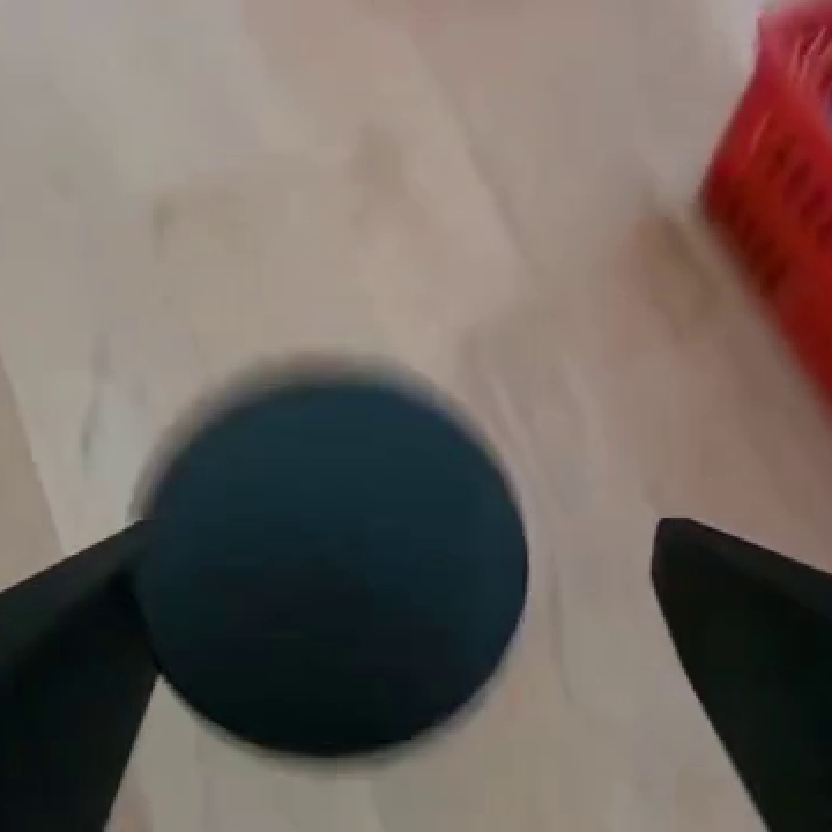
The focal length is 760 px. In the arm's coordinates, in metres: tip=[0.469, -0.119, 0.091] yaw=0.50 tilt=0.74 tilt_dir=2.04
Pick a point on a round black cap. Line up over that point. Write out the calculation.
Round black cap: at (333, 567)
Spot straight below the gripper: (414, 548)
Offset right in the image ~ -0.012 m
Offset up in the image ~ -0.005 m
Image right, in the arm's axes = (cos(yaw), sin(yaw)) = (cos(0.50), sin(0.50)) = (0.878, 0.479)
Image up, in the arm's axes = (-sin(yaw), cos(yaw)) = (-0.479, 0.878)
Move = offset right * image right + offset up * image up = -0.012 * (0.878, 0.479) + (-0.005) * (-0.479, 0.878) = (-0.008, -0.010) m
Target = tip + move = (0.469, -0.119) + (-0.008, -0.010) = (0.461, -0.129) m
Length of the move = sqrt((-0.008)**2 + (-0.010)**2) = 0.013 m
Already lined up (within 0.02 m)? 0.013 < 0.02, so yes
